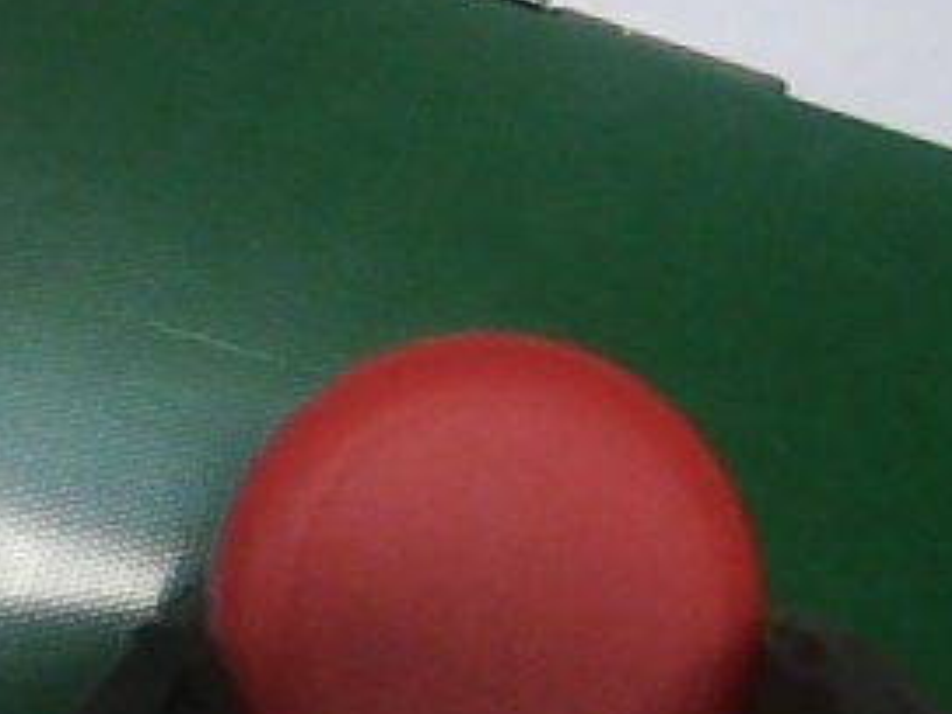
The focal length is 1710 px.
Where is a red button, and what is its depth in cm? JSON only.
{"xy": [484, 579], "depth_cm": 12.4}
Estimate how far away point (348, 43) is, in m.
0.206
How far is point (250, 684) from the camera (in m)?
0.123
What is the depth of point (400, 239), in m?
0.204
